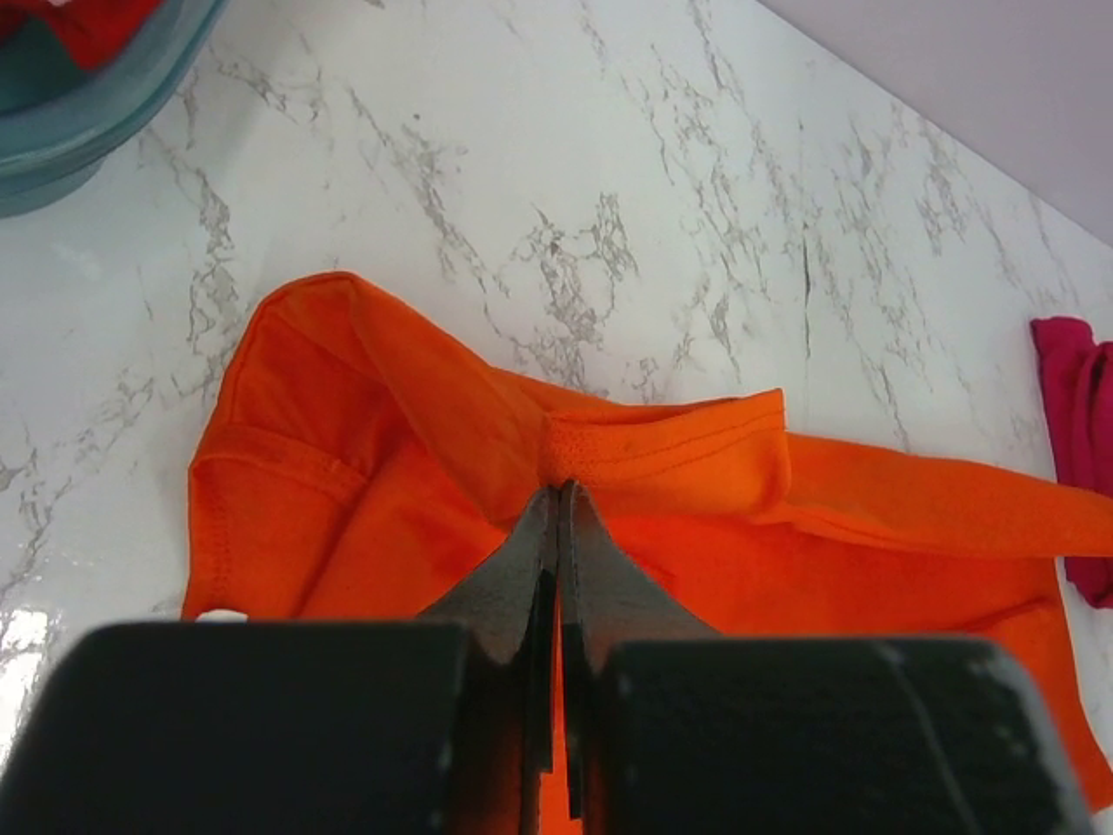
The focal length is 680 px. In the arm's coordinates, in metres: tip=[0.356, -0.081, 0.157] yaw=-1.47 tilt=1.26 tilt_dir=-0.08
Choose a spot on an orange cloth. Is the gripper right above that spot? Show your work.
Orange cloth: at (369, 461)
Spot straight below the gripper: (390, 568)
Error right in the picture: about -0.011 m
Error up in the picture: about 0.040 m
Picture right, in the arm's axes = (cos(yaw), sin(yaw)) = (cos(-1.47), sin(-1.47)) = (0.101, -0.995)
Picture up, in the arm's axes = (-sin(yaw), cos(yaw)) = (0.995, 0.101)
Move = error right * picture right + error up * picture up = -0.011 * (0.101, -0.995) + 0.040 * (0.995, 0.101) = (0.039, 0.015) m
Goal = tip + move = (0.356, -0.081) + (0.039, 0.015) = (0.395, -0.066) m
Distance to move = sqrt(0.039^2 + 0.015^2) = 0.042 m
Lined up (within 0.02 m)? 0.042 >= 0.02, so no
